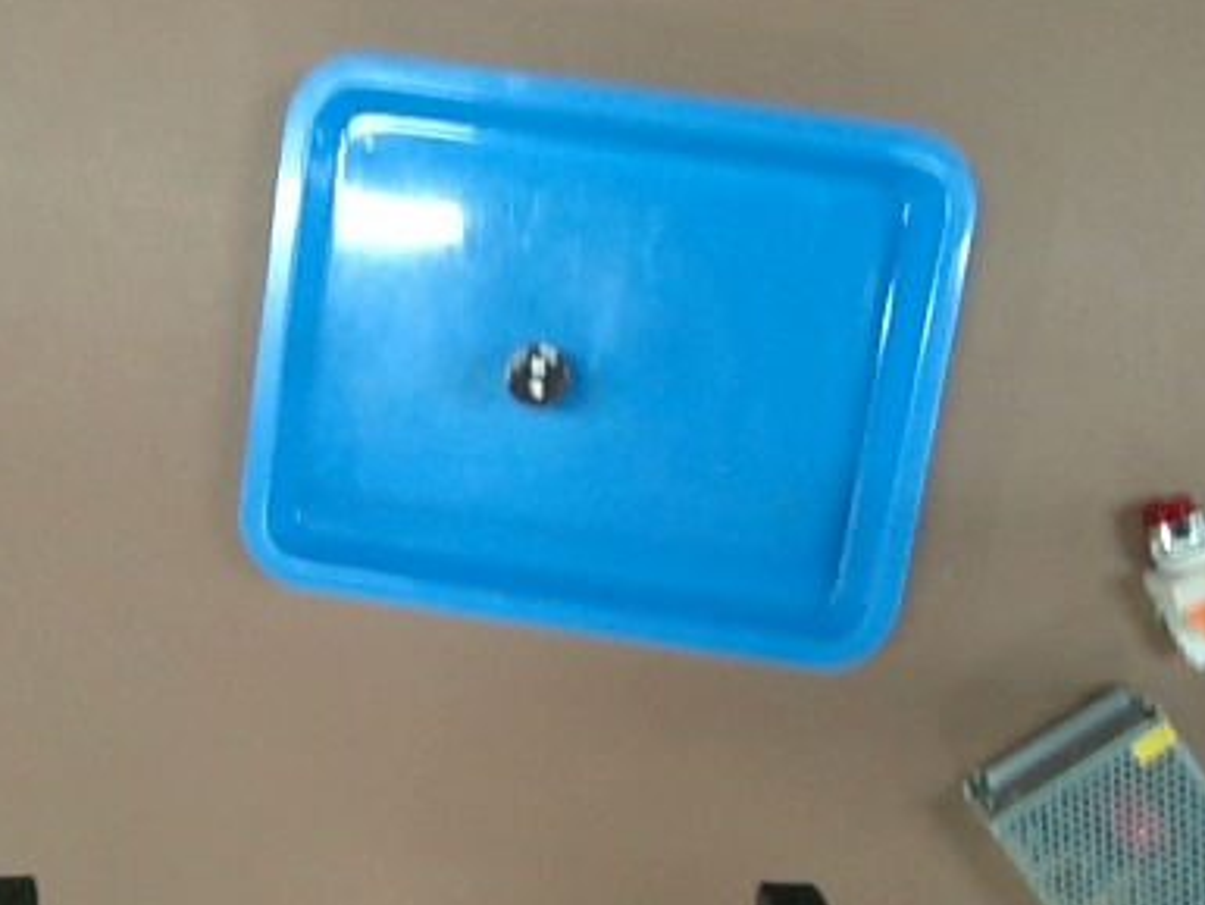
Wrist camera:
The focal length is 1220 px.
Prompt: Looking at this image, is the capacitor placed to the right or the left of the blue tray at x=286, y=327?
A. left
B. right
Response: B. right

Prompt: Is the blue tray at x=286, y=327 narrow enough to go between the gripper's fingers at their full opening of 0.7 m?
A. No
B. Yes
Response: B. Yes

